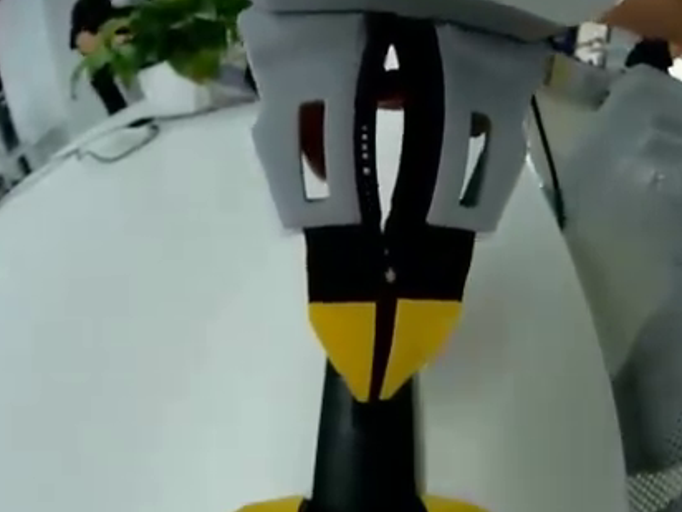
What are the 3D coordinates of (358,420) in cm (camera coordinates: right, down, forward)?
(0.6, 6.4, 12.7)

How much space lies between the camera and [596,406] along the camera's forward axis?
4.90 inches

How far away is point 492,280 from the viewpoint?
194mm

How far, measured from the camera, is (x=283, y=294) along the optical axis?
0.662 ft

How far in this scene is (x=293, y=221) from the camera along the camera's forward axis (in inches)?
3.69

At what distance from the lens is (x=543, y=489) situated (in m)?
0.102

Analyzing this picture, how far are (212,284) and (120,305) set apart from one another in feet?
0.246

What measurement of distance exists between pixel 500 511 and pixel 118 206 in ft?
1.411

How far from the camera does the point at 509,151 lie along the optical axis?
0.090 metres

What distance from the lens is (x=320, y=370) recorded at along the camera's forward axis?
0.527 ft

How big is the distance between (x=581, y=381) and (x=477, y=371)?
0.057m

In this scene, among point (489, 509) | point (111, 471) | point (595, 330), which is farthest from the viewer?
point (595, 330)

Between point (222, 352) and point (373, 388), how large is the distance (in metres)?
0.089

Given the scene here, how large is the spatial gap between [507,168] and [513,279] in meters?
0.123

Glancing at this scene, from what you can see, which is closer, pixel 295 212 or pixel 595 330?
pixel 295 212

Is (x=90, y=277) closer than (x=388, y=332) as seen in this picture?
No

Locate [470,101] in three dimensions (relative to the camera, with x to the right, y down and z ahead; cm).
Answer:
(3.3, -4.3, 8.4)

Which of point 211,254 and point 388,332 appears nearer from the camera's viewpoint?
point 388,332

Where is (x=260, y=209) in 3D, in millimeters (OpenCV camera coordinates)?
(-65, -39, 282)

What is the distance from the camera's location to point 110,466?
0.124m

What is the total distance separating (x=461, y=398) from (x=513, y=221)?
155 millimetres

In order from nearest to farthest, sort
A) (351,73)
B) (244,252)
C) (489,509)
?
(351,73) < (489,509) < (244,252)

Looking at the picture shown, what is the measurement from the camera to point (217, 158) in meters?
0.390
